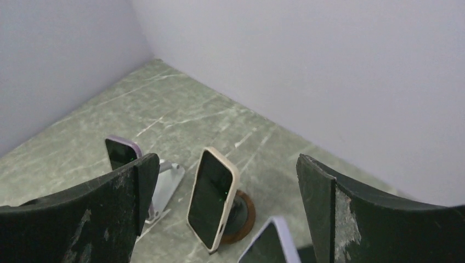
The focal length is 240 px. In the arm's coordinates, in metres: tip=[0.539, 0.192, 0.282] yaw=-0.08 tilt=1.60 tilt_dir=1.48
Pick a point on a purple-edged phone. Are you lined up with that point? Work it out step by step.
Purple-edged phone: at (272, 249)
Spot straight below the gripper: (255, 242)
Error right in the image ≈ 0.019 m
Error up in the image ≈ -0.016 m
Image right, in the arm's axes = (cos(yaw), sin(yaw)) = (cos(-0.08), sin(-0.08)) = (0.997, -0.080)
Image up, in the arm's axes = (-sin(yaw), cos(yaw)) = (0.080, 0.997)
Move = error right × image right + error up × image up = 0.019 × (0.997, -0.080) + (-0.016) × (0.080, 0.997) = (0.018, -0.017) m
Goal = tip + move = (0.539, 0.192) + (0.018, -0.017) = (0.557, 0.175) m
Length of the move = √(0.018² + (-0.017)²) = 0.025 m
Lined up (within 0.02 m)? 0.025 ≥ 0.02, so no
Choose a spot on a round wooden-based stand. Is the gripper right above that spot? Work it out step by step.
Round wooden-based stand: at (241, 218)
Spot straight below the gripper: (255, 242)
Error right in the image ≈ -0.029 m
Error up in the image ≈ 0.067 m
Image right, in the arm's axes = (cos(yaw), sin(yaw)) = (cos(-0.08), sin(-0.08)) = (0.997, -0.080)
Image up, in the arm's axes = (-sin(yaw), cos(yaw)) = (0.080, 0.997)
Move = error right × image right + error up × image up = -0.029 × (0.997, -0.080) + 0.067 × (0.080, 0.997) = (-0.024, 0.069) m
Goal = tip + move = (0.539, 0.192) + (-0.024, 0.069) = (0.515, 0.261) m
Length of the move = √((-0.024)² + 0.069²) = 0.073 m
Lined up (within 0.02 m)? 0.073 ≥ 0.02, so no
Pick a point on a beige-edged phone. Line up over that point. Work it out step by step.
Beige-edged phone: at (217, 175)
Spot straight below the gripper: (255, 242)
Error right in the image ≈ -0.046 m
Error up in the image ≈ 0.086 m
Image right, in the arm's axes = (cos(yaw), sin(yaw)) = (cos(-0.08), sin(-0.08)) = (0.997, -0.080)
Image up, in the arm's axes = (-sin(yaw), cos(yaw)) = (0.080, 0.997)
Move = error right × image right + error up × image up = -0.046 × (0.997, -0.080) + 0.086 × (0.080, 0.997) = (-0.039, 0.089) m
Goal = tip + move = (0.539, 0.192) + (-0.039, 0.089) = (0.500, 0.281) m
Length of the move = √((-0.039)² + 0.089²) = 0.097 m
Already lined up (within 0.02 m)? 0.097 ≥ 0.02, so no
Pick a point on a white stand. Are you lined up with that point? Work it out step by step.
White stand: at (170, 175)
Spot straight below the gripper: (255, 242)
Error right in the image ≈ -0.175 m
Error up in the image ≈ 0.167 m
Image right, in the arm's axes = (cos(yaw), sin(yaw)) = (cos(-0.08), sin(-0.08)) = (0.997, -0.080)
Image up, in the arm's axes = (-sin(yaw), cos(yaw)) = (0.080, 0.997)
Move = error right × image right + error up × image up = -0.175 × (0.997, -0.080) + 0.167 × (0.080, 0.997) = (-0.161, 0.180) m
Goal = tip + move = (0.539, 0.192) + (-0.161, 0.180) = (0.378, 0.372) m
Length of the move = √((-0.161)² + 0.180²) = 0.241 m
Lined up (within 0.02 m)? 0.241 ≥ 0.02, so no
